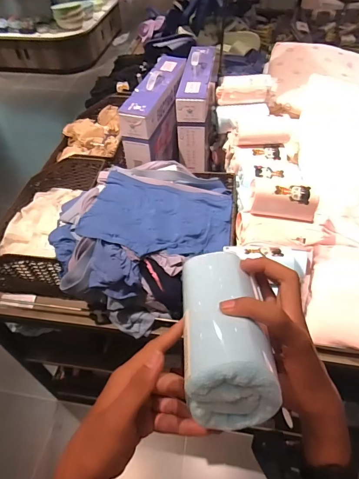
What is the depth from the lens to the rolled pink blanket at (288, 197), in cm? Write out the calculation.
Edges: (251, 195), (318, 205)
Real size across the view ≈ 16.6 cm
Size in the image = √((318 − 251)² + (205 − 195)²) = 68 px
Focal length ≈ 340 px
Depth = focal length × real size / size in the image = 340 × 16.6 / 68 = 83.0 cm
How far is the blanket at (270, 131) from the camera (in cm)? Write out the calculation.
Edges: (233, 132), (298, 128)
Real size across the view ≈ 19.2 cm
Size in the image = √((298 − 233)² + (132 − 128)²) = 65 px
Depth = focal length × real size / size in the image = 340 × 19.2 / 65 = 100.4 cm
